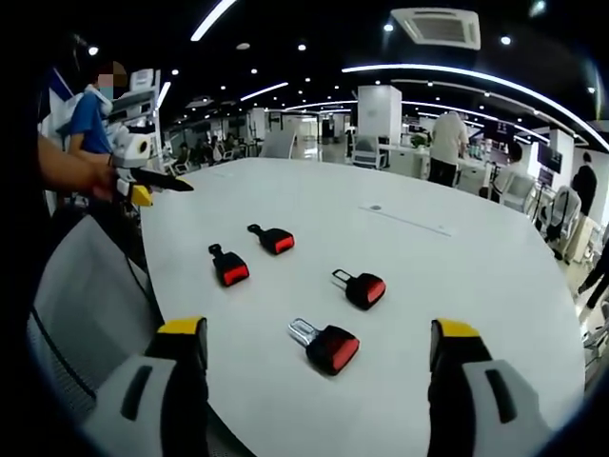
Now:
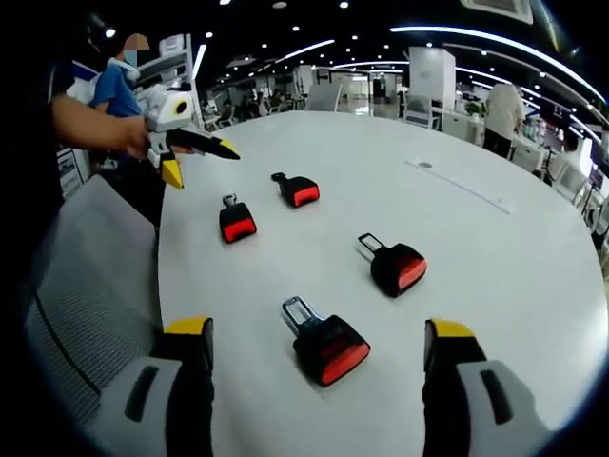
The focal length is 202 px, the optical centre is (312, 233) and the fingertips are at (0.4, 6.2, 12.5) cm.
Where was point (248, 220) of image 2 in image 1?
[243, 266]
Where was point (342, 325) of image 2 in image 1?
[337, 329]
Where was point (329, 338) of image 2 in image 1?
[331, 338]
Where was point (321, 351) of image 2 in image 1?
[328, 347]
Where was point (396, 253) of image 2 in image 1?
[362, 280]
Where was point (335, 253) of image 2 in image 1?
[315, 286]
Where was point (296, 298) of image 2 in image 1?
[298, 319]
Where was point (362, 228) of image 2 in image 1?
[332, 264]
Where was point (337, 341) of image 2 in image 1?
[337, 340]
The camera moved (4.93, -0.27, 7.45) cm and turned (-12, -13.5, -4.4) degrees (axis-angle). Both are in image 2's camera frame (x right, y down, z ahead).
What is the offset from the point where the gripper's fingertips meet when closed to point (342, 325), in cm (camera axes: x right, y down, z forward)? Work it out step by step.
In image 1: (337, 329)
Lens distortion: too large to triangulate
Depth: about 14.5 cm
Right of the camera: about 2.3 cm
Down from the camera: about 7.2 cm
Offset = (right, down, depth) - fingertips = (2.3, 7.2, 14.5) - (0.4, 6.2, 12.5) = (1.9, 1.0, 2.0) cm
Between the fingers? no
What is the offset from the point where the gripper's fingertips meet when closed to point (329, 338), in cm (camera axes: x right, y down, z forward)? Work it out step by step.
In image 1: (331, 338)
Lens distortion: too large to triangulate
Depth: about 13.5 cm
Right of the camera: about 1.3 cm
Down from the camera: about 7.8 cm
Offset = (right, down, depth) - fingertips = (1.3, 7.8, 13.5) - (0.4, 6.2, 12.5) = (0.9, 1.6, 1.0) cm
Between the fingers? maybe
